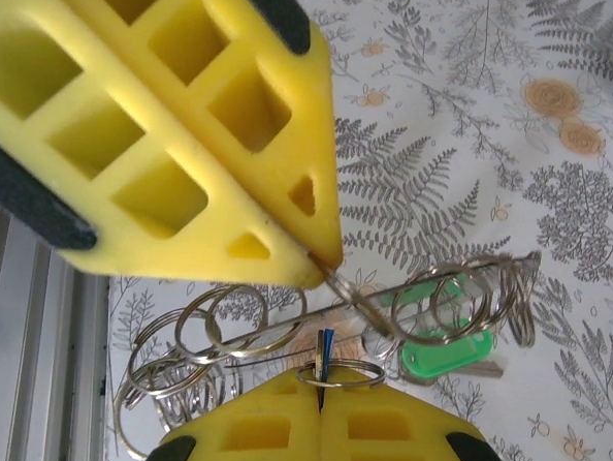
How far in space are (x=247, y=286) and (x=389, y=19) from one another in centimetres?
27.2

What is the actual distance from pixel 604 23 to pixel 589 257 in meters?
0.23

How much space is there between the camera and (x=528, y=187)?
0.834 feet

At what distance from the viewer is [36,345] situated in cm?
22.4

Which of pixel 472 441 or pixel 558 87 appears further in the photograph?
pixel 558 87

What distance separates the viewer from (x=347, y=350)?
210 millimetres

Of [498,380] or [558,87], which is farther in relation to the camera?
[558,87]

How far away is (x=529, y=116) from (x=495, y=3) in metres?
0.14

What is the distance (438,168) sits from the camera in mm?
266

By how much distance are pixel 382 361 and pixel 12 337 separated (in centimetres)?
20.5

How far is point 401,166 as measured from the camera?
269 millimetres

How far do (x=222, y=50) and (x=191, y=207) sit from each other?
0.085 feet

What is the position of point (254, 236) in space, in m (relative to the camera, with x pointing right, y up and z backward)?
(-0.008, -0.001, -0.063)

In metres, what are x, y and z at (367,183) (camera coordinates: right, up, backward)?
(0.040, 0.031, -0.263)

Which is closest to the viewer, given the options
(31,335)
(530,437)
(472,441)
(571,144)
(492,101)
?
(472,441)

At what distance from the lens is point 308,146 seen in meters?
0.06

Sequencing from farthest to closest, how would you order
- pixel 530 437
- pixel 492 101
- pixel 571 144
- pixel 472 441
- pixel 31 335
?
pixel 492 101, pixel 571 144, pixel 31 335, pixel 530 437, pixel 472 441

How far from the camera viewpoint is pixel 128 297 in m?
0.23

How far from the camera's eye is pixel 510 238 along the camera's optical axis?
23.7cm

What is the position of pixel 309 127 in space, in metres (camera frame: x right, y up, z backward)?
(0.000, 0.016, -0.063)

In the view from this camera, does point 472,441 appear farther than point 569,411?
No

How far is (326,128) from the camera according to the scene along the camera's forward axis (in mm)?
65

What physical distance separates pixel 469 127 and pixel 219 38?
25.8cm
